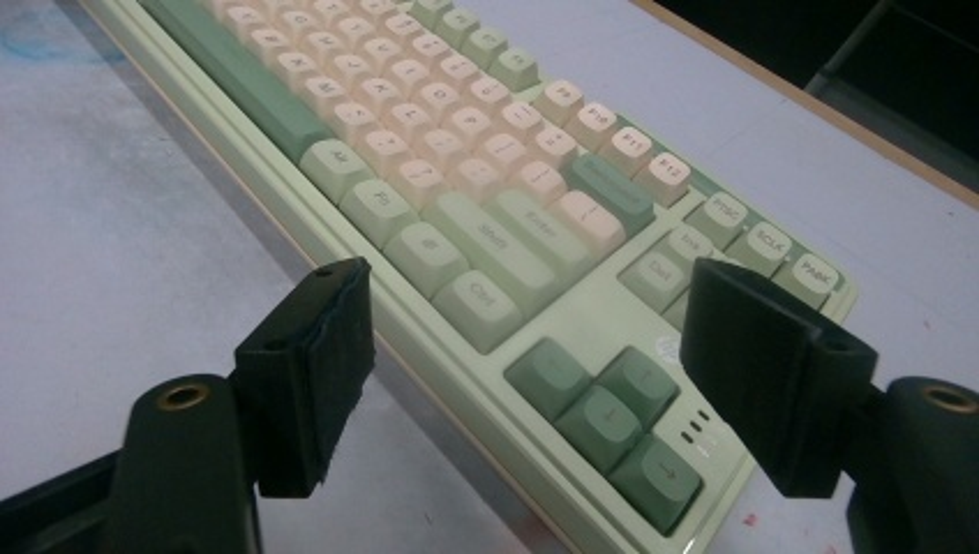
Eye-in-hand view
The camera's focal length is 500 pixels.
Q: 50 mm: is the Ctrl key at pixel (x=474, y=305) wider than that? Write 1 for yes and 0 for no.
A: 0
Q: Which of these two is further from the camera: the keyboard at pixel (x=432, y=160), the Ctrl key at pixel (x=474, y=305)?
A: The more distant is the keyboard.
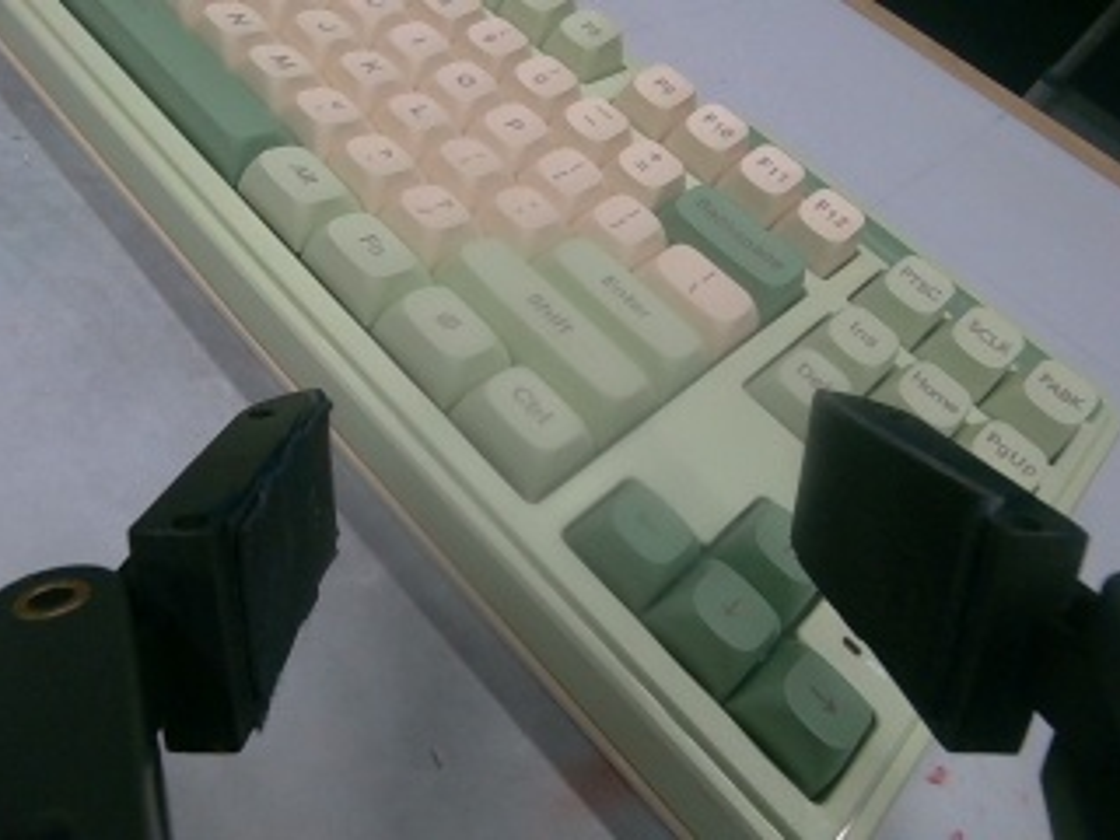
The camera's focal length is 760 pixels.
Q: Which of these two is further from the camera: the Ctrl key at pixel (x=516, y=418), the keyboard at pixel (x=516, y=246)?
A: The more distant is the keyboard.
